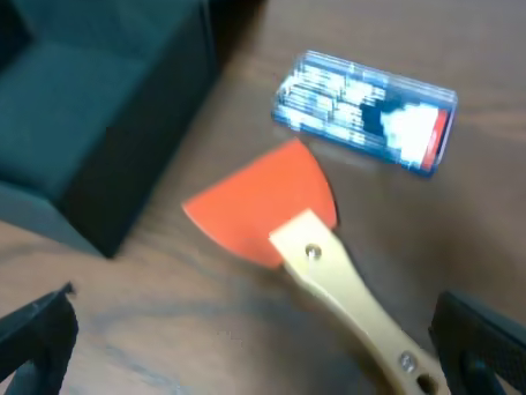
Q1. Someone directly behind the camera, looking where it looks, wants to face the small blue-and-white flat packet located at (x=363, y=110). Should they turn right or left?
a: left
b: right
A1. b: right

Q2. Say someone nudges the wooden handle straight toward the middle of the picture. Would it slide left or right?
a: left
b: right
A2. a: left

